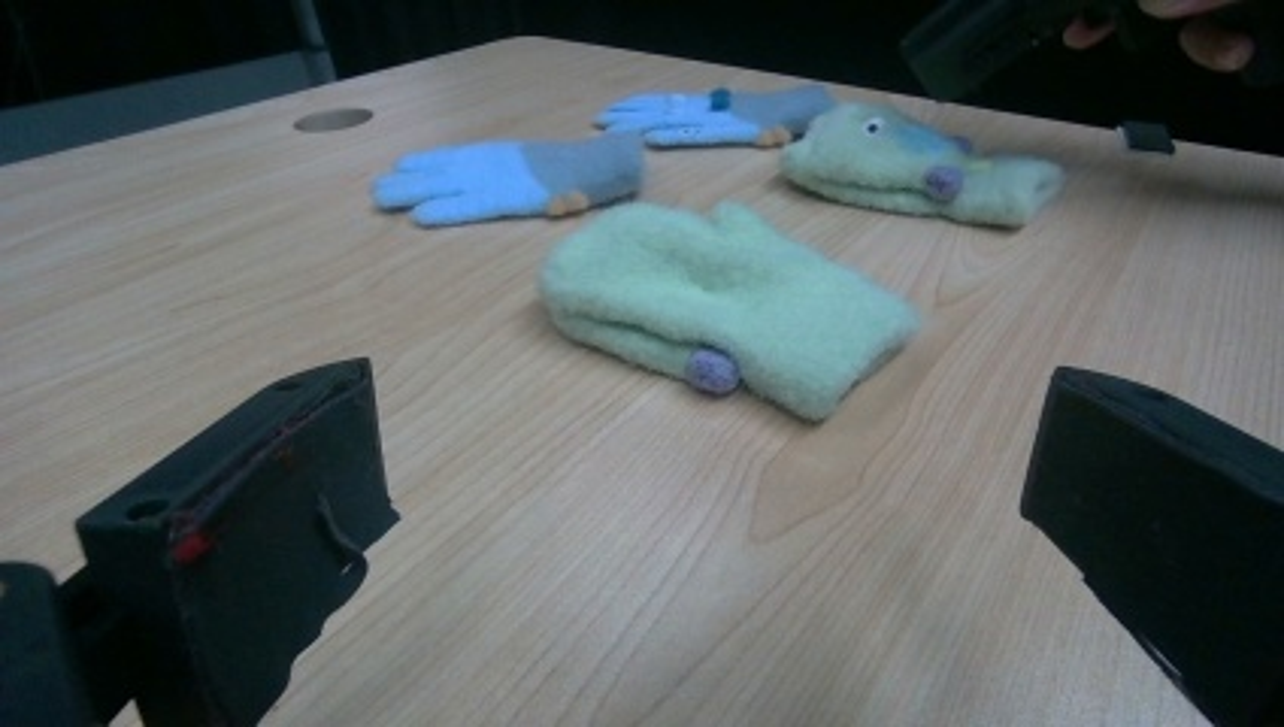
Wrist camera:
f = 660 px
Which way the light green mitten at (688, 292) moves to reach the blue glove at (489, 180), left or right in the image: left.
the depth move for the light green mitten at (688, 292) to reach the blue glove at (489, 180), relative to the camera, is farther
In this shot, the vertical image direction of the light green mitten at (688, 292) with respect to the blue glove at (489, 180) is down.
